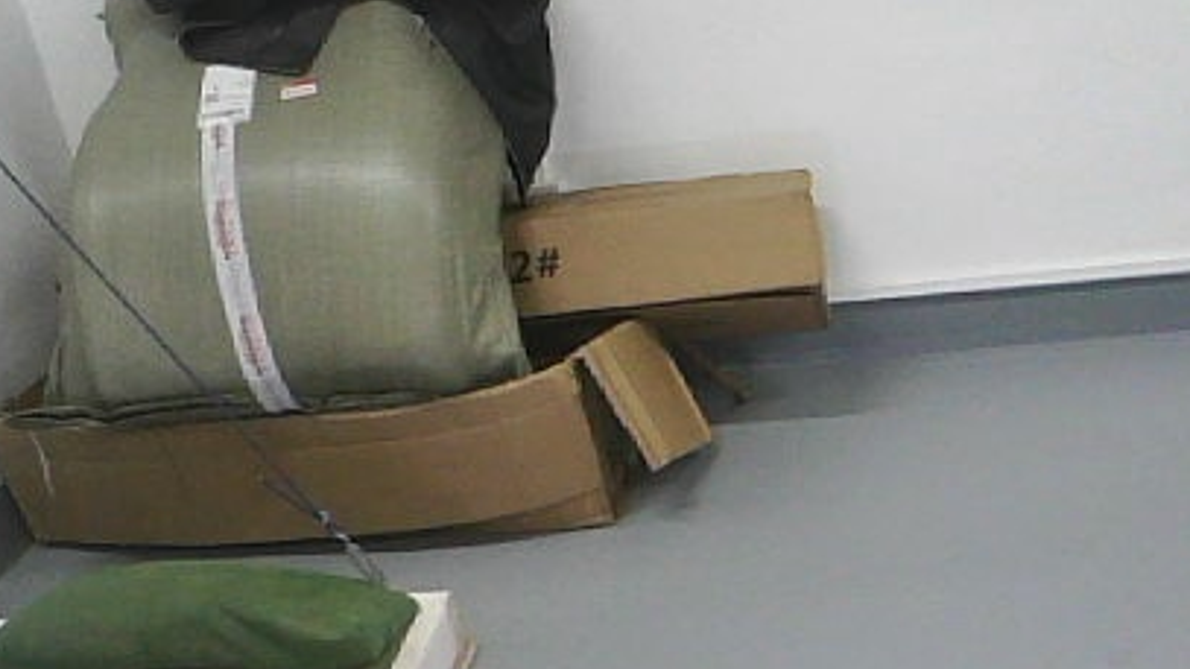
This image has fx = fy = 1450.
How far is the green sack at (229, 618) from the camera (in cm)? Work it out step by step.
Real size ~ 45.7 cm
Edges: (3, 625), (412, 614)
Apparent size = sqrt((412 - 3)**2 + (625 - 614)**2) = 409 px
Depth = focal length * real size / apparent size = 1450 * 45.7 / 409 = 162.0 cm
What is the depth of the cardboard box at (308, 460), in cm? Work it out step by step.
Real size ~ 101.2 cm
Edges: (15, 497), (700, 412)
Apparent size = sqrt((700 - 15)**2 + (497 - 412)**2) = 690 px
Depth = focal length * real size / apparent size = 1450 * 101.2 / 690 = 212.7 cm
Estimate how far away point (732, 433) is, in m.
2.347
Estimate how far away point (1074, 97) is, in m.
2.309
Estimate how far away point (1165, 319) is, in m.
2.469
